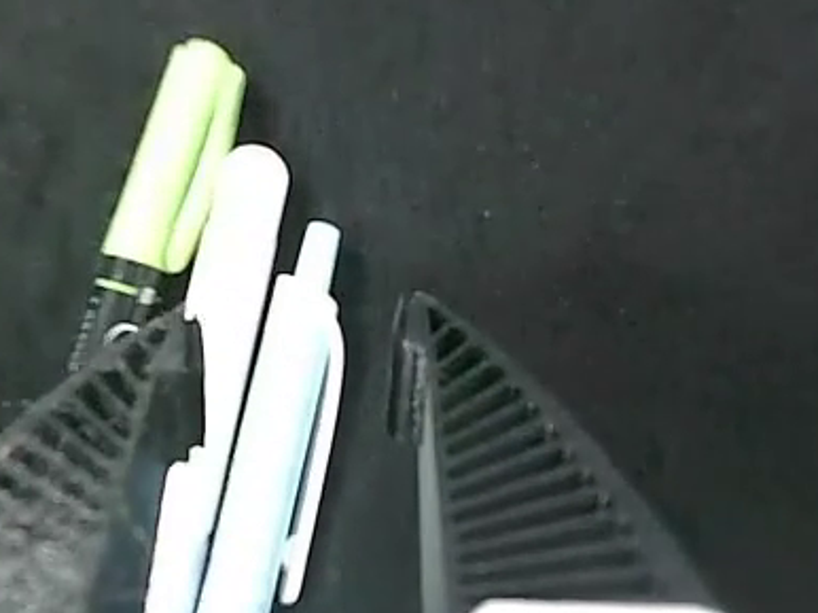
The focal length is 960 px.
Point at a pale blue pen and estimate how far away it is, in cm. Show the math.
Position in the image: (276, 484)
Edges: (230, 476), (319, 497)
Size in pixels = sqrt((319 - 230)**2 + (497 - 476)**2) = 91 px
Actual size ~ 1.5 cm
Depth = focal length * actual size / size in pixels = 960 * 1.5 / 91 = 15.8 cm
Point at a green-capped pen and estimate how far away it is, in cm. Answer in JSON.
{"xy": [172, 158], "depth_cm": 16.7}
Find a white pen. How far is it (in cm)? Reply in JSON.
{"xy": [232, 251], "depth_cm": 16.3}
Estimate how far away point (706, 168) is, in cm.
15.6
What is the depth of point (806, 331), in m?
0.15
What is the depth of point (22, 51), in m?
0.20
